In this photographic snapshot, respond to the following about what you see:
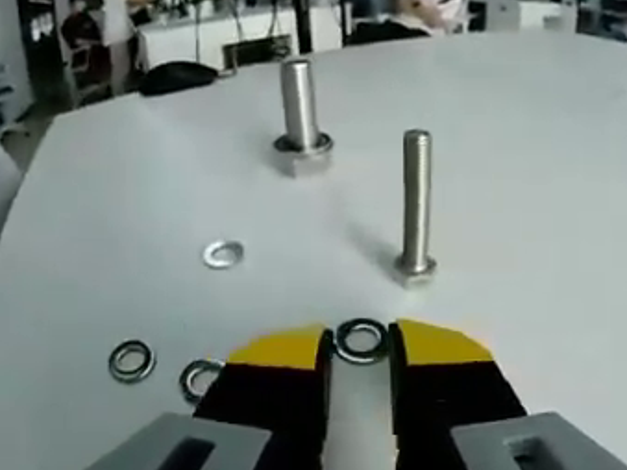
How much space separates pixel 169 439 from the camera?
0.061m

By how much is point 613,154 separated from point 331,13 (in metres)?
1.955

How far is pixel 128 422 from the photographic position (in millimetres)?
103

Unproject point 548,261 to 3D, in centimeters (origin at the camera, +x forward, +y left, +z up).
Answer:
(14.1, -9.5, -1.5)

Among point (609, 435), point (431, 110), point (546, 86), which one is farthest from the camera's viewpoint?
point (546, 86)

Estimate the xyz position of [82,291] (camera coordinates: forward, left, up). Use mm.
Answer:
(155, 104, -30)

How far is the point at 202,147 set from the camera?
283 mm

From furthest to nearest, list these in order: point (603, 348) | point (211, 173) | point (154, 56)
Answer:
point (154, 56) → point (211, 173) → point (603, 348)

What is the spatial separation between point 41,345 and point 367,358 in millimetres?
126

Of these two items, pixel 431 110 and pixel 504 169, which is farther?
pixel 431 110

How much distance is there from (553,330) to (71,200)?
0.896 ft

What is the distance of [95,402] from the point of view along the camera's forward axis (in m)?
0.108

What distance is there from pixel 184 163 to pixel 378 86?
9.01 inches

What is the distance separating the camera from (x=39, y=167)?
28.6cm

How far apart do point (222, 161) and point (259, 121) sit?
7.8 cm

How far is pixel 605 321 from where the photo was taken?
0.110 meters

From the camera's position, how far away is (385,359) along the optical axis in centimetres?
11.9

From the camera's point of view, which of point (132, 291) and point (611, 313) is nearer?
point (611, 313)

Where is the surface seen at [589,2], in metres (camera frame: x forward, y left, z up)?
(2.863, -2.951, 2.335)

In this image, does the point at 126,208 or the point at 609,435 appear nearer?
the point at 609,435

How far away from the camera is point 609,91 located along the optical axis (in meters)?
0.326

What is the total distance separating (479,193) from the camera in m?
0.192

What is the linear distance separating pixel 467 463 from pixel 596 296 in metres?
0.105
